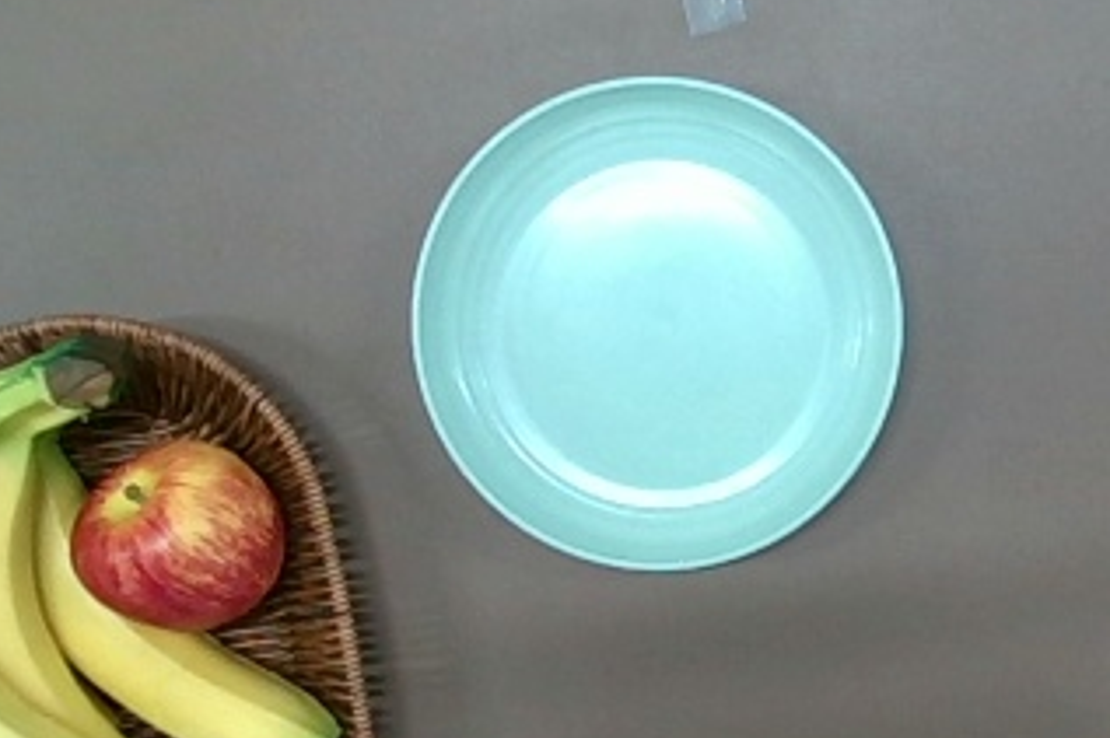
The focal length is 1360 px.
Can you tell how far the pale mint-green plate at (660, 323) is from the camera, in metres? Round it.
The pale mint-green plate at (660, 323) has a depth from the camera of 0.56 metres.
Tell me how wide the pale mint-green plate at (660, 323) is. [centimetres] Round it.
To fit around the pale mint-green plate at (660, 323), the fingers should spread 20 centimetres.
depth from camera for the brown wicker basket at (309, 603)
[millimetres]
In this image, the depth of the brown wicker basket at (309, 603) is roughly 566 millimetres.
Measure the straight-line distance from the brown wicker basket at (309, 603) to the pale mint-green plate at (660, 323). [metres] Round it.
The vector from the brown wicker basket at (309, 603) to the pale mint-green plate at (660, 323) has a length of 0.19 metres.
